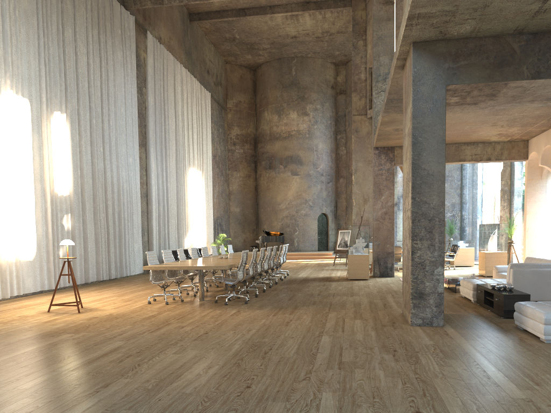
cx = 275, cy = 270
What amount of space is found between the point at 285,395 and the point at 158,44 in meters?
17.5

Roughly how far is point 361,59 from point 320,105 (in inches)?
287

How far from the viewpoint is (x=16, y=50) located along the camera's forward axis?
33.7 feet

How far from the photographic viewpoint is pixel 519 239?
24.2m

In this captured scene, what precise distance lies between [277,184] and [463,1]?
23029mm

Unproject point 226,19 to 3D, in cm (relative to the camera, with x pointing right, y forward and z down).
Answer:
(-225, 2159, -1146)

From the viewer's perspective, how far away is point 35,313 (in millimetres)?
8237

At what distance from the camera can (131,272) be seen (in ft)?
51.0

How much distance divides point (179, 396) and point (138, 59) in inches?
617

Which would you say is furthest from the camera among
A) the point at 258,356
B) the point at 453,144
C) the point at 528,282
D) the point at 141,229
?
the point at 141,229

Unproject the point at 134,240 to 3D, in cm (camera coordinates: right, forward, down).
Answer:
(-472, 1581, -101)

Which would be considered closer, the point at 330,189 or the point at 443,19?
the point at 443,19

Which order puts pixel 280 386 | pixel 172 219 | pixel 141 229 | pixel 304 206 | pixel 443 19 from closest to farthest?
pixel 280 386
pixel 443 19
pixel 141 229
pixel 172 219
pixel 304 206

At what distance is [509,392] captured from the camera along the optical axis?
3797 mm

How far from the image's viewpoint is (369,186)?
20800 mm

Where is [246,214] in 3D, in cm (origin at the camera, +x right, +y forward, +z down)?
(-181, 2926, -344)

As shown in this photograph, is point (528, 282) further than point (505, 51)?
Yes

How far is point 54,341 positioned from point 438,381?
4617 mm

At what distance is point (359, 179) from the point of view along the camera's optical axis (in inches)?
821

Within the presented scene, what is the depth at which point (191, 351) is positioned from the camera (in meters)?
5.34

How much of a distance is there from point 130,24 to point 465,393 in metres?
16.2

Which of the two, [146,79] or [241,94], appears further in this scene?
[241,94]

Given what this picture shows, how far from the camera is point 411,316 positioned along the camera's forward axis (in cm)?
661
